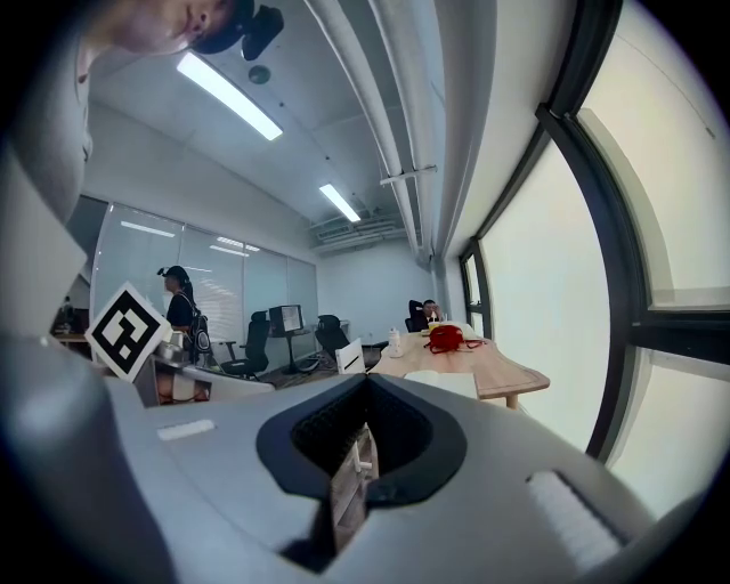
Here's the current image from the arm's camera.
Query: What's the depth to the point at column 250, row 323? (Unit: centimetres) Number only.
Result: 226.0
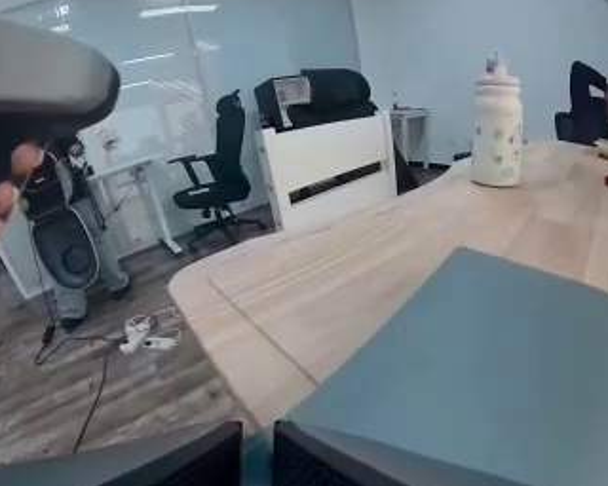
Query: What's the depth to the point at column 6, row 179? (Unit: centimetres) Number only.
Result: 8.1
